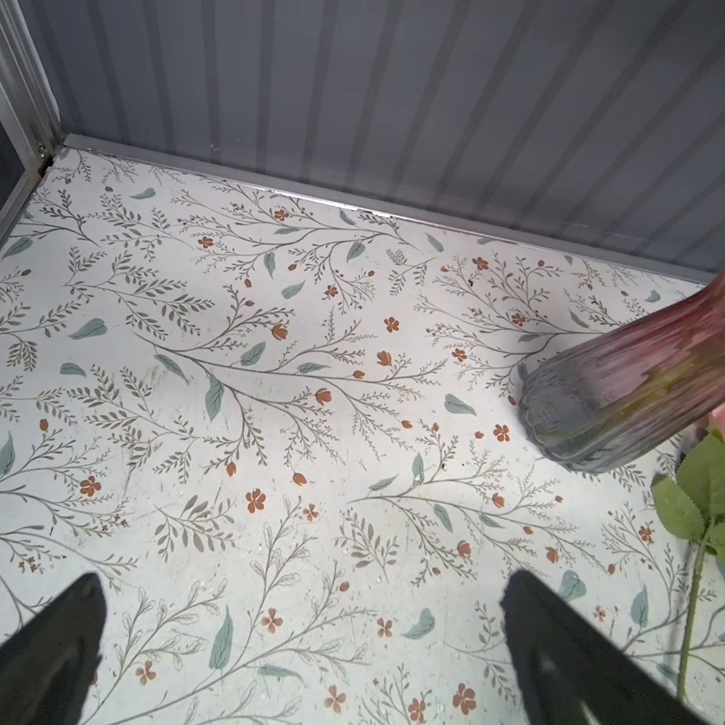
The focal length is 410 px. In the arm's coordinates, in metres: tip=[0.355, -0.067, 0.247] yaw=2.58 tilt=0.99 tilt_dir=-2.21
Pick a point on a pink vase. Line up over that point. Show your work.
Pink vase: at (664, 370)
Spot straight below the gripper: (259, 609)
Gap right in the image ≈ 0.261 m
Gap up in the image ≈ 0.129 m
Image right, in the arm's axes = (cos(yaw), sin(yaw)) = (cos(2.58), sin(2.58)) = (-0.846, 0.533)
Image up, in the arm's axes = (-sin(yaw), cos(yaw)) = (-0.533, -0.846)
Move = gap right × image right + gap up × image up = 0.261 × (-0.846, 0.533) + 0.129 × (-0.533, -0.846) = (-0.290, 0.030) m
New position = tip + move = (0.355, -0.067) + (-0.290, 0.030) = (0.065, -0.037) m
Length of the move = √((-0.290)² + 0.030²) = 0.292 m
Lined up before the move (within 0.02 m)? 0.292 ≥ 0.02, so no
